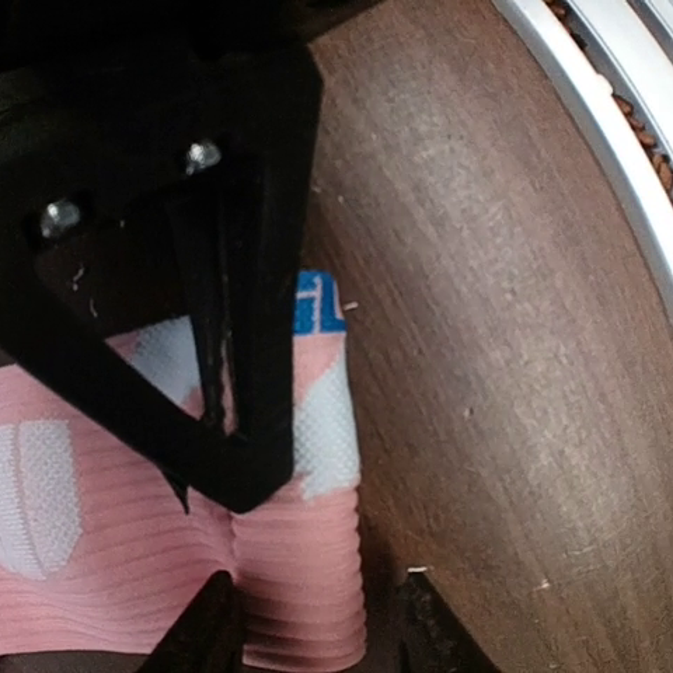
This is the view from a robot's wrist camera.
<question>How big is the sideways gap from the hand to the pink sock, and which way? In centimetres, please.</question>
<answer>left: 7.7</answer>
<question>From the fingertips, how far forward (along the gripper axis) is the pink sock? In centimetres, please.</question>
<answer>0.8</answer>
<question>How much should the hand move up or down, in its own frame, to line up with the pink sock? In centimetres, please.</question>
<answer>up: 0.2</answer>
